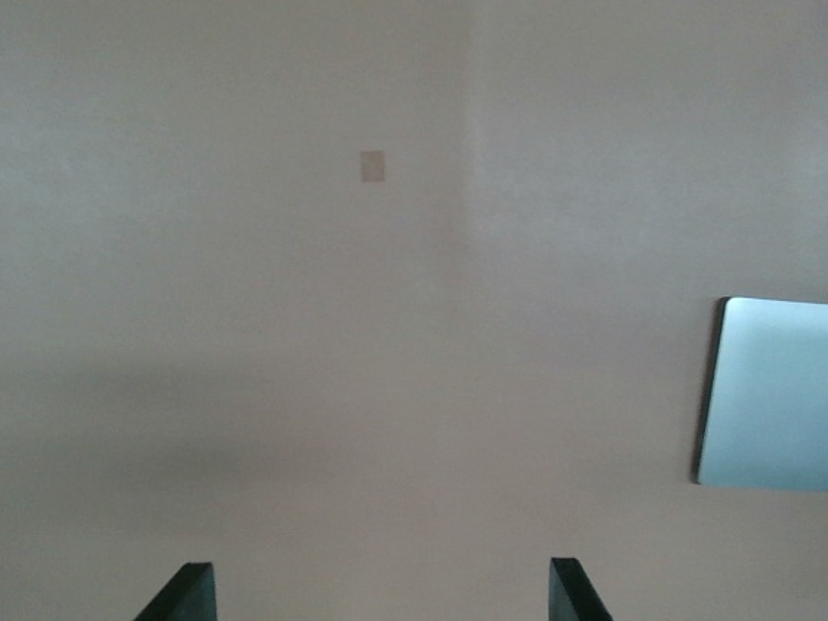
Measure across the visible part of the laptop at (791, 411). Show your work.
Physical size ≈ 20.9 cm
Endpoints: (788, 488), (797, 302)
Size in pixels = √((797 - 788)² + (488 - 302)²) = 186 px
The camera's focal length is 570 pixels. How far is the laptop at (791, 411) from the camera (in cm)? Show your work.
Distance from the camera = focal length × physical size / size in pixels = 570 × 20.9 / 186 = 64.0 cm
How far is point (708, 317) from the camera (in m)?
0.603
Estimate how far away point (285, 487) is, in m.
0.599
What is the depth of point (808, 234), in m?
0.597
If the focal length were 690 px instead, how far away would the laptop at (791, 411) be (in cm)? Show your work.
Distance from the camera = focal length × physical size / size in pixels = 690 × 20.9 / 186 = 77.5 cm
